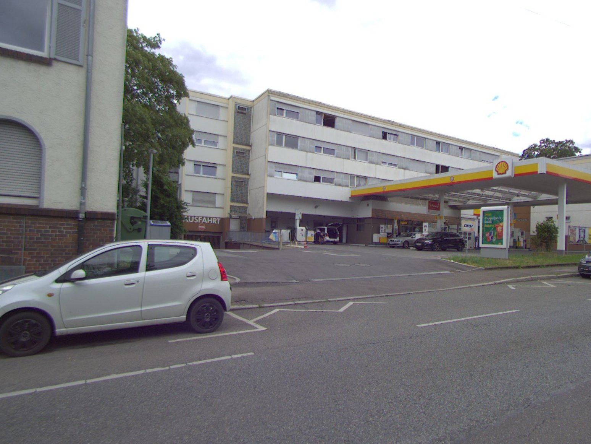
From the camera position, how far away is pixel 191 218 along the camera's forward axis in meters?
34.7

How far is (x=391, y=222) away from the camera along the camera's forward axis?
37.7 m

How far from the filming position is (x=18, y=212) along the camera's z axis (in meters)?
8.12

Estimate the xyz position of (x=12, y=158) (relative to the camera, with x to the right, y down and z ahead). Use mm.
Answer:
(-6027, -1307, 8249)

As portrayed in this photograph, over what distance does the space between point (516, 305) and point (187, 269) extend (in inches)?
267

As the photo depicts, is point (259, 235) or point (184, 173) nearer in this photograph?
point (259, 235)

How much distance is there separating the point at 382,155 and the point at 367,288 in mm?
31803

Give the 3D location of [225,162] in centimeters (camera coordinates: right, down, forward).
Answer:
(-654, -534, 3572)

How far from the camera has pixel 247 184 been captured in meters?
36.3

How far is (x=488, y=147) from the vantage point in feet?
160

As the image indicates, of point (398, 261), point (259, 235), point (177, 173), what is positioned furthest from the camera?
point (177, 173)

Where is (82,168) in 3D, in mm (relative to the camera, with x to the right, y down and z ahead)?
(-4772, -1138, 8608)

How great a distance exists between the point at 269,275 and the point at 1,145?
23.1 ft

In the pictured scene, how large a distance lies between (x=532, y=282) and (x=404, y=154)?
31.2 meters

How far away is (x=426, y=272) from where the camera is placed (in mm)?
13606

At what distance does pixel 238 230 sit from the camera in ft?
106

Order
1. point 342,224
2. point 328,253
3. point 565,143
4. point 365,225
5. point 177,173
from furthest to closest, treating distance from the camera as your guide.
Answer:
point 565,143, point 342,224, point 365,225, point 177,173, point 328,253

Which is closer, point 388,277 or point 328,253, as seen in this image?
point 388,277

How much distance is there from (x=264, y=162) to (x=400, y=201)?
49.2ft

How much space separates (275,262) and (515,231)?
32.0 m

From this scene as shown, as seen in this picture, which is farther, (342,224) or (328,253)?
(342,224)

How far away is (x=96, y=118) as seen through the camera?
891 cm

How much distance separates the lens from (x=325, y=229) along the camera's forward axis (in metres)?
36.2
